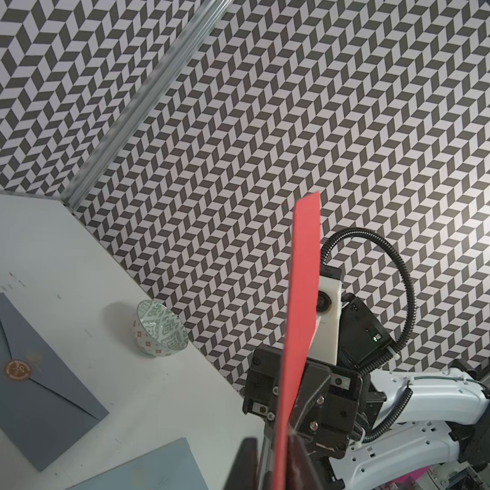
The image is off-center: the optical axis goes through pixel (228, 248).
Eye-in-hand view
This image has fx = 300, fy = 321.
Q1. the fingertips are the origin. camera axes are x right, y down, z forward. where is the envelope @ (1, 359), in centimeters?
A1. (-31.6, 5.2, 27.8)

